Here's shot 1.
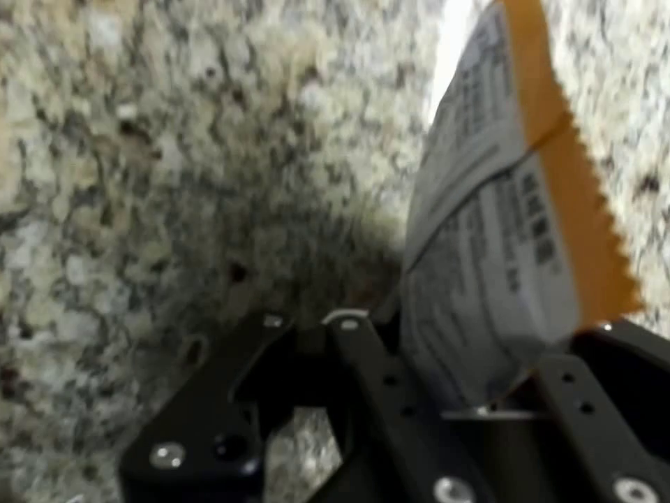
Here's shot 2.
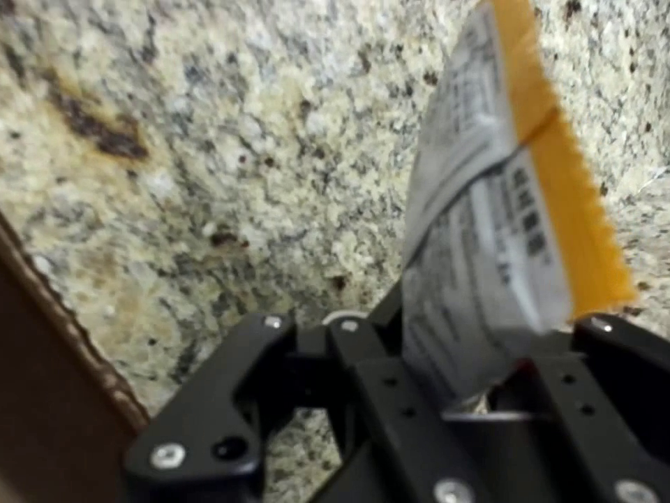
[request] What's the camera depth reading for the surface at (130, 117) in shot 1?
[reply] Estimated at 0.142 m.
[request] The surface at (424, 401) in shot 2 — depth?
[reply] It's about 0.092 m away.
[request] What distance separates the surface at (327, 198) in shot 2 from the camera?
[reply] Maybe 0.195 m.
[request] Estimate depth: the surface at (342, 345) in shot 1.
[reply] 0.118 m, roughly.
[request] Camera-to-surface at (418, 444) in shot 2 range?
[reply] I'd say 0.079 m.
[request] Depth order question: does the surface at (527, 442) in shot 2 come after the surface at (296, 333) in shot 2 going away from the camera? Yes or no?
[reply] No
